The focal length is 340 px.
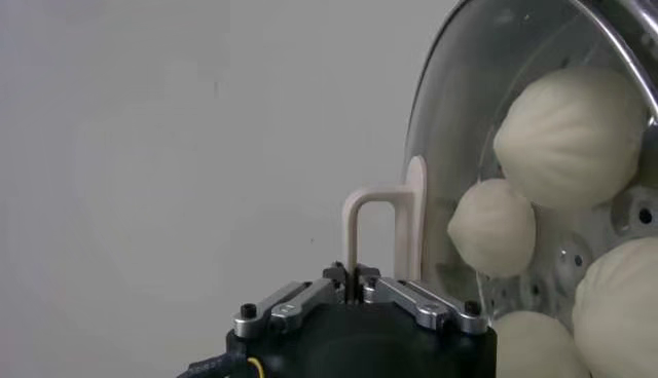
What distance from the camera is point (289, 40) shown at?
0.46m

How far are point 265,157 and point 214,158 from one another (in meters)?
0.07

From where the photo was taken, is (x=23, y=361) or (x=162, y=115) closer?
(x=162, y=115)

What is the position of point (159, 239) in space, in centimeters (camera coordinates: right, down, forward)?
(-25.3, 7.0, 49.4)

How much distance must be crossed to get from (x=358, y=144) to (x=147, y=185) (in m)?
0.31

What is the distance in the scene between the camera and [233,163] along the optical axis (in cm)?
48.2

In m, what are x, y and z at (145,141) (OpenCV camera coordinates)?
(-0.263, -0.072, 0.473)

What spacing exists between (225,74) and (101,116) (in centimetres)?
18.4

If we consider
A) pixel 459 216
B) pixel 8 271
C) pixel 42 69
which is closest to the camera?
pixel 459 216

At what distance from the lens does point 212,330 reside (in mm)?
519

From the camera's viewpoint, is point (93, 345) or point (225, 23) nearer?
point (225, 23)

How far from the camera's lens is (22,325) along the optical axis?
50.3 cm

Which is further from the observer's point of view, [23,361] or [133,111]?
[23,361]

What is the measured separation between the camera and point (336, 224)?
502 millimetres

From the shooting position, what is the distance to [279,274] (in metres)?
0.51

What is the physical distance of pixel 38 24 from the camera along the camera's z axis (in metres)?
0.45

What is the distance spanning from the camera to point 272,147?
0.48 meters

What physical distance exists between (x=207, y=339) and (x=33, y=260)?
278mm

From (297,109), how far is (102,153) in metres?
0.28

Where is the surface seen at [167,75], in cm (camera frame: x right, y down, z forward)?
(-22.8, -16.1, 46.2)

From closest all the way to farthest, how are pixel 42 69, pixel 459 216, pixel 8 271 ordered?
pixel 459 216 → pixel 42 69 → pixel 8 271

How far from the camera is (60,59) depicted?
1.485 ft

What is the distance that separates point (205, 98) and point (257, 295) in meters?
0.30
